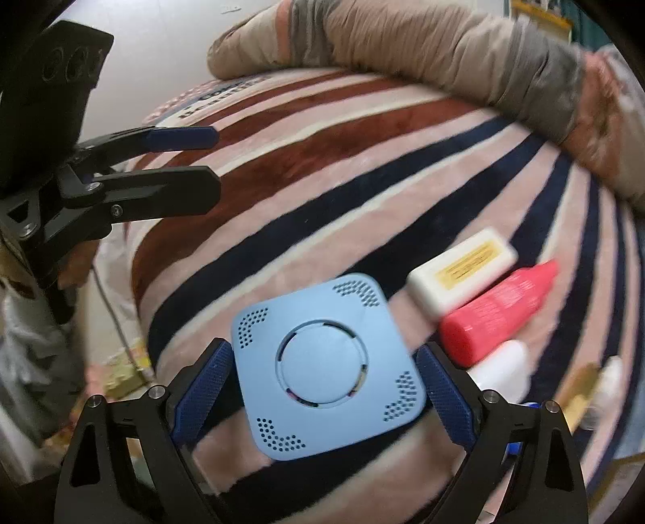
### Does the camera see the white case at (462, 270) at a greater distance than the red bottle at (498, 310)? (yes/no)
yes

### Estimate how far from the lens the blue box at (329, 369) is. Give it in cm.
about 10.5 centimeters

### depth from camera for the white capsule at (500, 371)
Give it in cm.
about 9.4 centimeters

